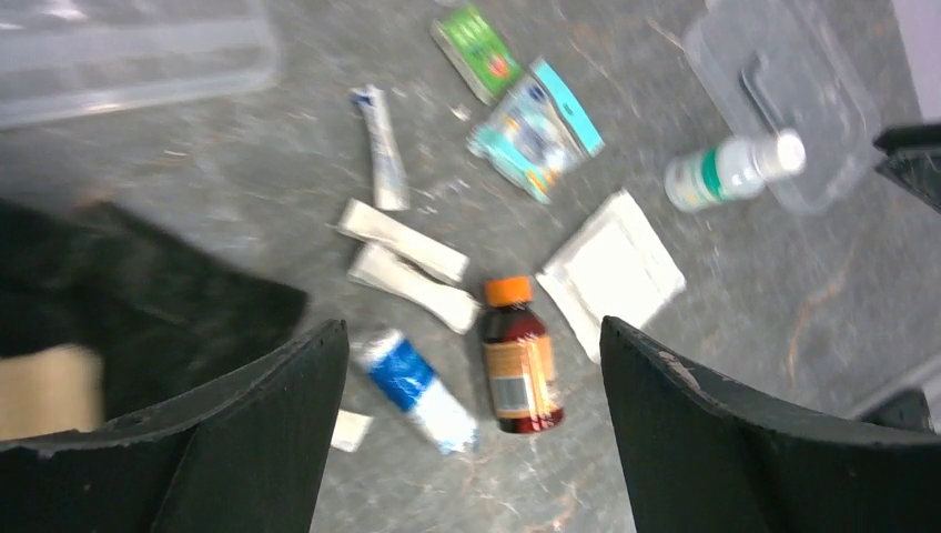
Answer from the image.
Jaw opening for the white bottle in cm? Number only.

4.5

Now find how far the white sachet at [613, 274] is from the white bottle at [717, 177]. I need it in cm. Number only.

10.8

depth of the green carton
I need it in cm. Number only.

33.3

